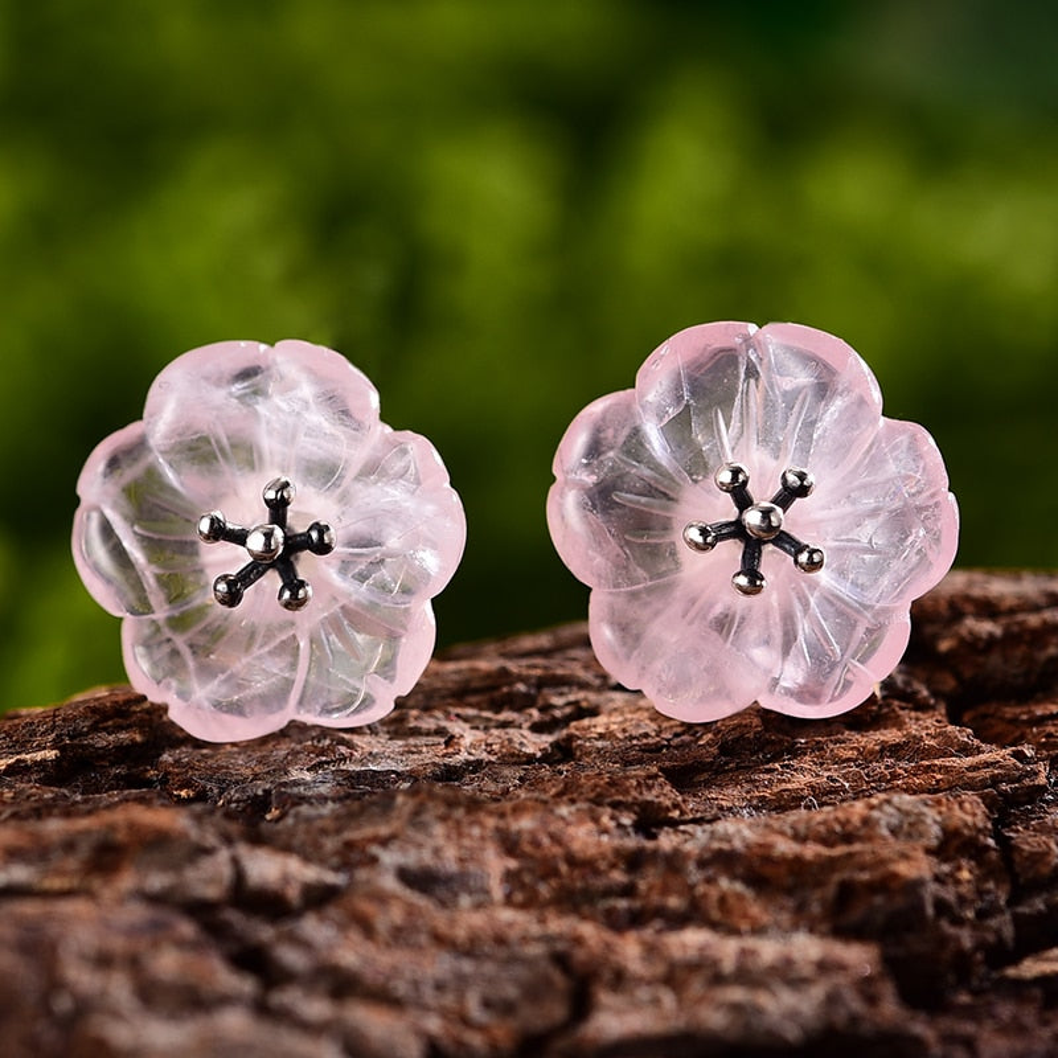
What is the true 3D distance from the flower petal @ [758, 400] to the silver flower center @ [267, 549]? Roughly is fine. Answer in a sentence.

A straight line from the flower petal @ [758, 400] to the silver flower center @ [267, 549] would be 20 mm long.

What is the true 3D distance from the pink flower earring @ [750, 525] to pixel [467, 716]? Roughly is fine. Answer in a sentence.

A straight line from the pink flower earring @ [750, 525] to pixel [467, 716] would be 15 mm long.

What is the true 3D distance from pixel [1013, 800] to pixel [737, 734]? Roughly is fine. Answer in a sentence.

A straight line from pixel [1013, 800] to pixel [737, 734] would be 12 mm long.

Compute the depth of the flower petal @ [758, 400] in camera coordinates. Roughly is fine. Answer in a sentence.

The photo places the flower petal @ [758, 400] at a depth of 82 mm.

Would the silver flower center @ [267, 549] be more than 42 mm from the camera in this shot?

yes

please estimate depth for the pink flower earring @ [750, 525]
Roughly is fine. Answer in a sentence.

The pink flower earring @ [750, 525] has a depth from the camera of 79 mm.

